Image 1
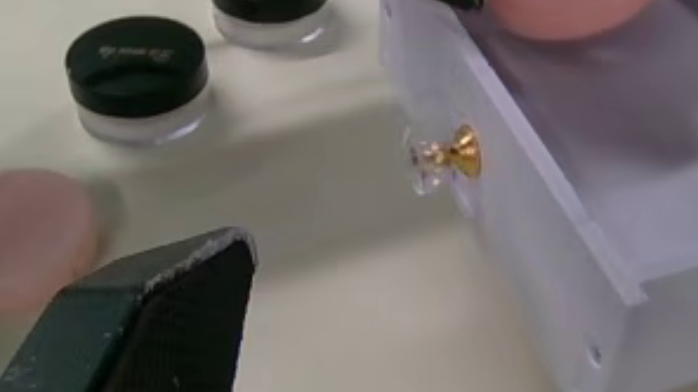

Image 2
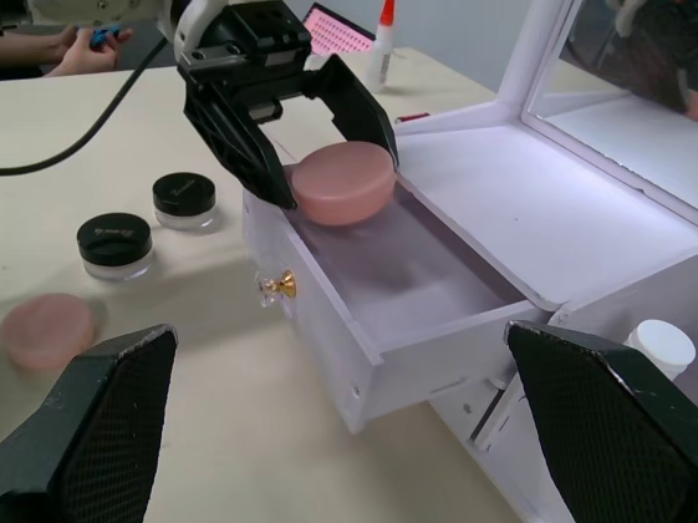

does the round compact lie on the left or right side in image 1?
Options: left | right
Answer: left
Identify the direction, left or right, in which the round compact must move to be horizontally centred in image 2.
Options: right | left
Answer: right
